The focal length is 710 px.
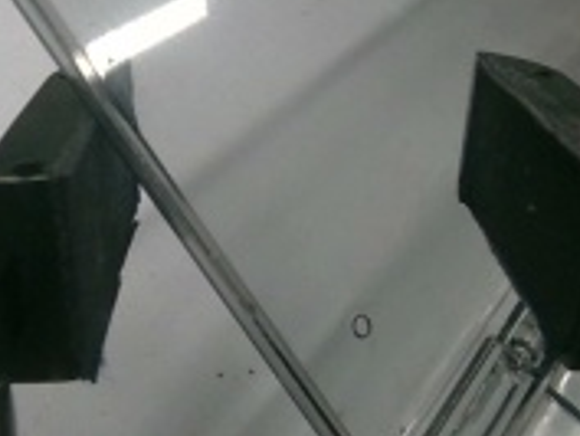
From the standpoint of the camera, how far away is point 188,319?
0.469 ft

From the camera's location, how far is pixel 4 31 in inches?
6.71

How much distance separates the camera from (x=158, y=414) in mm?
131

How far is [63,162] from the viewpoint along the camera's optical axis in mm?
73

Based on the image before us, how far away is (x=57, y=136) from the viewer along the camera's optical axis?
0.077 metres

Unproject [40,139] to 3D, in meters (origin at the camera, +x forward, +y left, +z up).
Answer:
(0.077, 0.028, 0.009)

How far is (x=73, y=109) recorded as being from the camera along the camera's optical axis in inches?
3.30

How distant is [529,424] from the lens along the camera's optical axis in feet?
0.493

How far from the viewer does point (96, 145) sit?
0.081m

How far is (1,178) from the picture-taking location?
69mm
